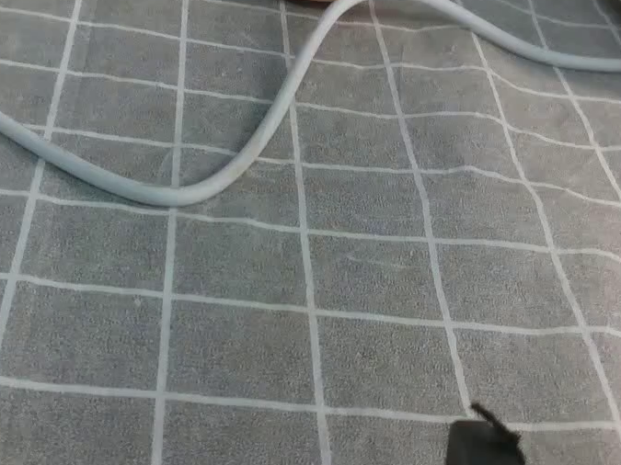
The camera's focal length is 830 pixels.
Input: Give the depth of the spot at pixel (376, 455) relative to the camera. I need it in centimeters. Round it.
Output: 23
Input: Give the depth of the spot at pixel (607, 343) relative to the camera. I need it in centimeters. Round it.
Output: 30
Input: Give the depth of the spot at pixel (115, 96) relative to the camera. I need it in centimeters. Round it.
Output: 32
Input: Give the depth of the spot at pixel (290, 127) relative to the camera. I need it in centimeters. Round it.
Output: 34
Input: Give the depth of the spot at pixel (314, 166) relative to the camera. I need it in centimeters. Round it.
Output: 33
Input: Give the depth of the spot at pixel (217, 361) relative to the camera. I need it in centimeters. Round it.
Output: 24
